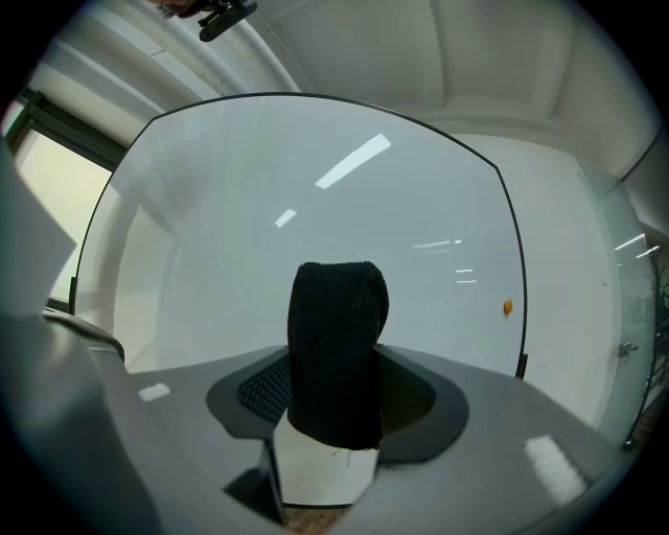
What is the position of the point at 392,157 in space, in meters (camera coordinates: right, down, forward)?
(0.114, -0.217, 0.274)

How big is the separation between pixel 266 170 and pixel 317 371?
27.7cm

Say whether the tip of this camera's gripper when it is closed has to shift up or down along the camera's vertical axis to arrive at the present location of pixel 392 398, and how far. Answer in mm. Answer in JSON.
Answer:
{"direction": "down", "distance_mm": 25}

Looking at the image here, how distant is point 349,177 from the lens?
0.243 metres

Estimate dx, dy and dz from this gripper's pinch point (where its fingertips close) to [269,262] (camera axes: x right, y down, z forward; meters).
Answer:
(-0.079, -0.055, 0.088)

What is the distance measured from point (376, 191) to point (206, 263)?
0.919 ft

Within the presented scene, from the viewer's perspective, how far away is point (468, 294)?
234mm

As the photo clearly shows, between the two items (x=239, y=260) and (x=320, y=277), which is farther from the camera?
(x=239, y=260)

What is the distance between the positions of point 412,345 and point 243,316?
232mm

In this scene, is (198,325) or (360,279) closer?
(360,279)

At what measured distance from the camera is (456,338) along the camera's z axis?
0.213m

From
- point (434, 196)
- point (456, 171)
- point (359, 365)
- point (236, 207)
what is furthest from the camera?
point (456, 171)

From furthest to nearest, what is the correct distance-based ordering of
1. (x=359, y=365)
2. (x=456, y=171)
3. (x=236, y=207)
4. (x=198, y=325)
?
(x=456, y=171) > (x=236, y=207) > (x=198, y=325) > (x=359, y=365)

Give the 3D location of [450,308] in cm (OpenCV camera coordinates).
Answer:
(18.7, 7.3, 22.1)

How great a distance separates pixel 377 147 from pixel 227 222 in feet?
1.014

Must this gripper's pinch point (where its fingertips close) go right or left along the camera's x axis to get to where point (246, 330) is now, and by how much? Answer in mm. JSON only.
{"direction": "left", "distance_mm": 104}

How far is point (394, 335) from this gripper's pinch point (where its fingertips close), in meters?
0.134

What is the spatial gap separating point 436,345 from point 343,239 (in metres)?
0.216

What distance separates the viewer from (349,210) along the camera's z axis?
0.229 meters

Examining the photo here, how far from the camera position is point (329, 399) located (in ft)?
0.270

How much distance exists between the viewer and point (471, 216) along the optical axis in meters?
0.280

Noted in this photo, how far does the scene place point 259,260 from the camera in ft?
0.632

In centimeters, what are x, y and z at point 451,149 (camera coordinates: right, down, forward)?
(32.9, -32.7, 33.2)

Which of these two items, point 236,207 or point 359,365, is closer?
point 359,365

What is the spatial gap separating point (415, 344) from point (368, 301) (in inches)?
6.54

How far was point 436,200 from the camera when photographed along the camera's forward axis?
0.268 meters

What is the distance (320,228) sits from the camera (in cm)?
21.5
